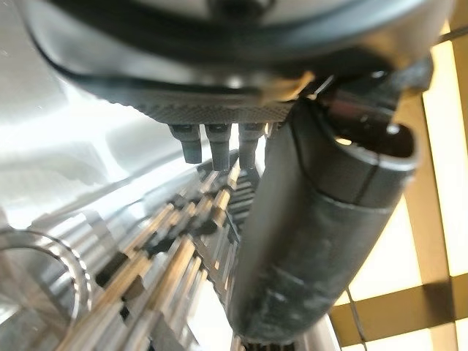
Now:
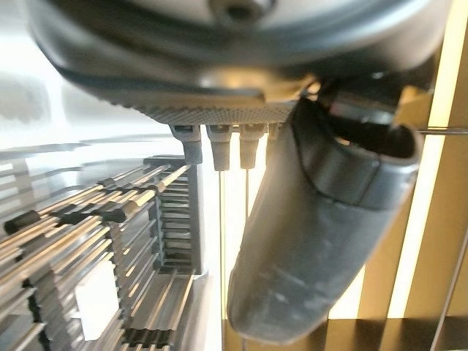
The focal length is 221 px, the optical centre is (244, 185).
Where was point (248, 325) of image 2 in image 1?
on the gripper
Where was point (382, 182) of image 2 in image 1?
on the gripper
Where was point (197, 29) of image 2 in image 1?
on the gripper
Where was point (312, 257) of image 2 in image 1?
on the gripper
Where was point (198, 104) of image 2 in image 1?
on the gripper
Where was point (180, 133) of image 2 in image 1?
on the gripper
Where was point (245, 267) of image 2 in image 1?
on the gripper
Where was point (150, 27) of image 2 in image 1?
on the gripper
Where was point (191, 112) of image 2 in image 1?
on the gripper
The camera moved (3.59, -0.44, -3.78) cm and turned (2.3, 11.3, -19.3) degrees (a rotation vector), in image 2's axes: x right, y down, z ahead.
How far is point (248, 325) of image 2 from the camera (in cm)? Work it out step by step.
Match in image 1: it moves with the camera, so can't triangulate
Estimated depth: about 7.1 cm
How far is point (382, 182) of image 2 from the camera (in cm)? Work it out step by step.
Match in image 1: it moves with the camera, so can't triangulate
Estimated depth: about 4.4 cm
